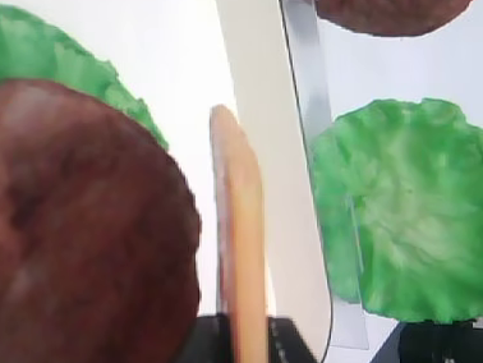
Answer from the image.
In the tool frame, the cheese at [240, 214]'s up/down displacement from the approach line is 1.3 inches up.
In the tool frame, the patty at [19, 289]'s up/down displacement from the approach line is 0.3 inches up.
